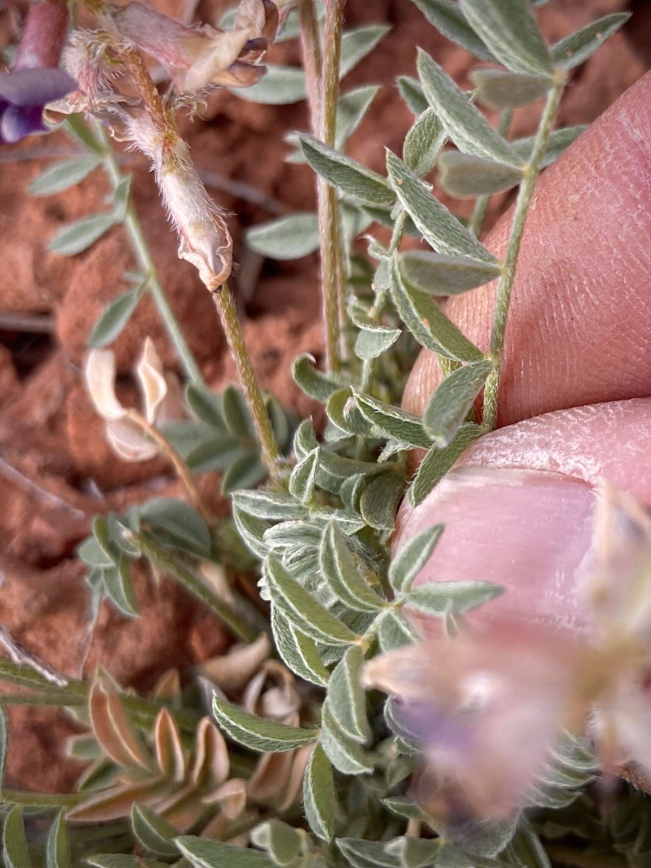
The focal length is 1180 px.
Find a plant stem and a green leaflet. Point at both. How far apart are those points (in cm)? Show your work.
Plant stem: pixel (516, 247), depth ≈ 7.4 cm
Green leaflet: pixel (463, 115), depth ≈ 7.3 cm
Gap in the image plane ≈ 0.9 cm
Depth gap = 7.4 - 7.3 = 0.1 cm
Distance = √(gap in the image plane² + depth gap²) = √(0.9² + 0.1²) = 0.9 cm
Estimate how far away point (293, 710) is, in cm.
10.8
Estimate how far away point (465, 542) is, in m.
0.089
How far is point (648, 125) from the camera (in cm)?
9.0
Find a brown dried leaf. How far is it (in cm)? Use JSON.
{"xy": [115, 728], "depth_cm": 9.7}
